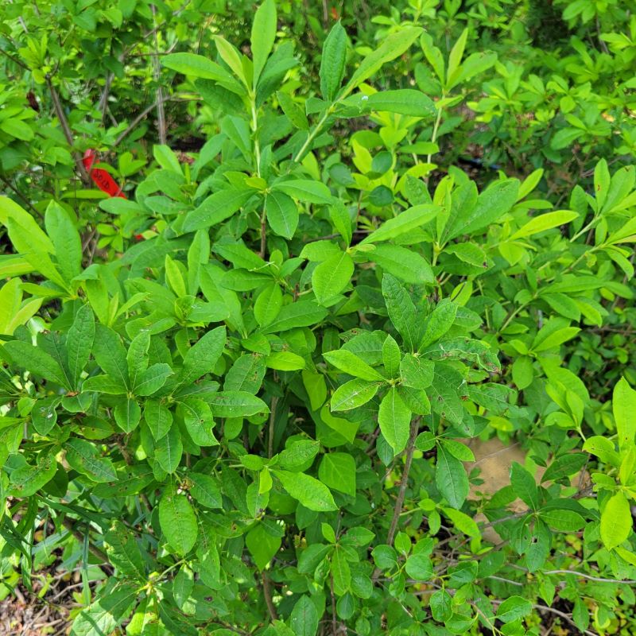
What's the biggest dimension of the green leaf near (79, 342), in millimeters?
70
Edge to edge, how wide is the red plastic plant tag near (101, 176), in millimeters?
22
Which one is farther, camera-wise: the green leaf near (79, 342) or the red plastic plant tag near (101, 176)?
red plastic plant tag
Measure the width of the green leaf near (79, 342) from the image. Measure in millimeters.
23
